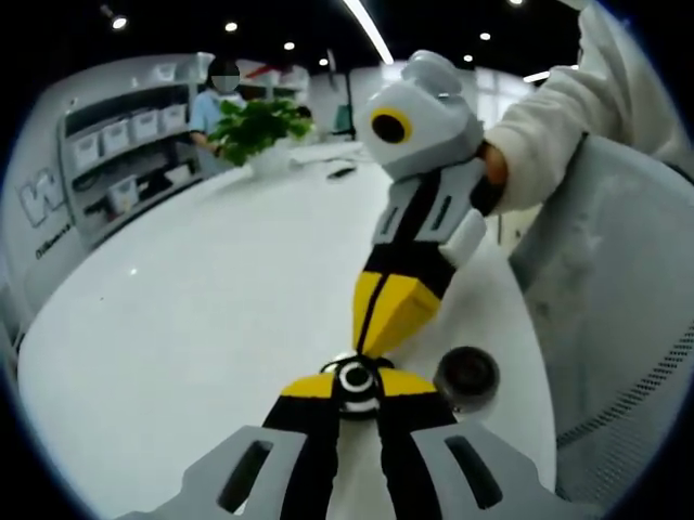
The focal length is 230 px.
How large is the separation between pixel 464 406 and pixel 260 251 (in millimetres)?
279

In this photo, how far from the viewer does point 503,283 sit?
0.662 feet

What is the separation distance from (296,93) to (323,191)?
426.4cm

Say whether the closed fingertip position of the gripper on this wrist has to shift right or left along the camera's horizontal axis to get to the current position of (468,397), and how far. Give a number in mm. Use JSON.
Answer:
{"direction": "right", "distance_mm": 61}

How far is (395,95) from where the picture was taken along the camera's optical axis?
107 millimetres

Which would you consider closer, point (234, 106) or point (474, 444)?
point (474, 444)

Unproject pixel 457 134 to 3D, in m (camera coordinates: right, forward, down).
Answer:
(0.060, 0.108, -0.075)

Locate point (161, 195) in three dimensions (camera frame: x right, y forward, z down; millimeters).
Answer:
(-1741, 1489, -640)

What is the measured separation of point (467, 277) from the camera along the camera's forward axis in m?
0.214

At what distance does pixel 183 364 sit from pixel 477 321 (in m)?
0.249

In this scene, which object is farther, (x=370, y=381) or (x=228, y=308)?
(x=228, y=308)

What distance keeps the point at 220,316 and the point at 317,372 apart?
0.377 ft

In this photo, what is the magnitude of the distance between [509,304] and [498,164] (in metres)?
0.125

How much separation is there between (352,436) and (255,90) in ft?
12.270

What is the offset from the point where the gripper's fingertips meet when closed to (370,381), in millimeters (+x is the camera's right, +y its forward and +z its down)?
(6, 1, 6)

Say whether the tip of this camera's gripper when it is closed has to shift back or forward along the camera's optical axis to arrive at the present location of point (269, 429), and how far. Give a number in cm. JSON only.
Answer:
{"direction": "back", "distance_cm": 6.0}

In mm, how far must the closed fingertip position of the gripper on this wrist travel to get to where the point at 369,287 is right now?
51

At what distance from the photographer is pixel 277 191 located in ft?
1.751

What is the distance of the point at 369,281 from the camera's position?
0.140 metres

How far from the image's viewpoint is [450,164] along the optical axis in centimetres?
13.0

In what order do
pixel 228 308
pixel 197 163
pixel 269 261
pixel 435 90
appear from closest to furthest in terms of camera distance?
pixel 435 90
pixel 228 308
pixel 269 261
pixel 197 163

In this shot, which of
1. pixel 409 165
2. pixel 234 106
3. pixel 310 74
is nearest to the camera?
pixel 409 165

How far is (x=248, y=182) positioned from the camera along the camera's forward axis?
2.310ft

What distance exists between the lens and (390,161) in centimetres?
15.2

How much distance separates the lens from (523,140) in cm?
13.5

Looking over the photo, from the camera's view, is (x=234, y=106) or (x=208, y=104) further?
(x=208, y=104)

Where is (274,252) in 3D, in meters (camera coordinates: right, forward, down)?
(-0.098, 0.280, -0.016)
